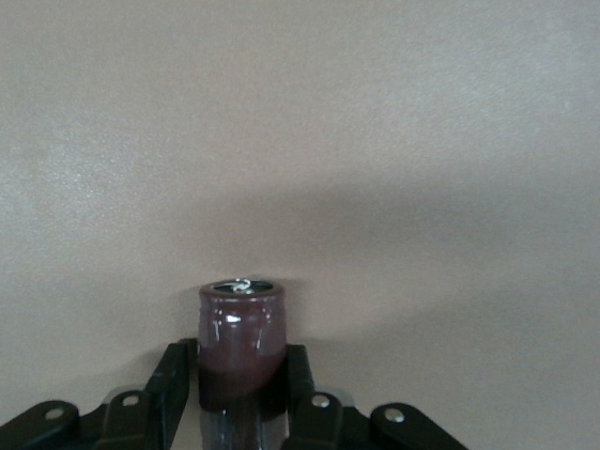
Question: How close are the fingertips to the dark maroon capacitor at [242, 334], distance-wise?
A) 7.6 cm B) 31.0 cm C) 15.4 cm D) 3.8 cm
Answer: D)

